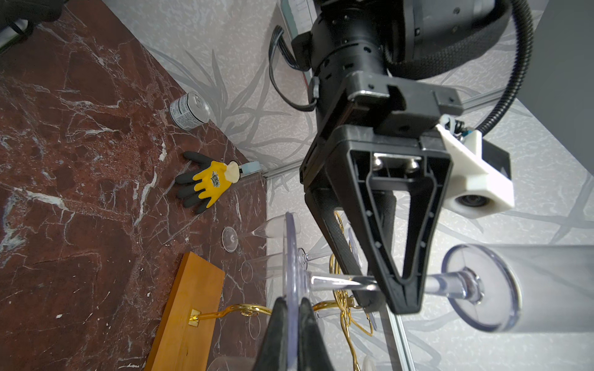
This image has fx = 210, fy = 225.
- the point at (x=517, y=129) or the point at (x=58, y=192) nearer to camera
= point at (x=58, y=192)
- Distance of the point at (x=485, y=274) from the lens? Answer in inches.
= 4.3
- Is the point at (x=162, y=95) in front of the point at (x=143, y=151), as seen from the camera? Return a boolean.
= false
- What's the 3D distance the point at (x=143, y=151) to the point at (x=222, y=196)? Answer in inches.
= 9.4
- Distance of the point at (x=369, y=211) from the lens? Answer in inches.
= 4.4
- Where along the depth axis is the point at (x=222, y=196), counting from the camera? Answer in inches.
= 24.4
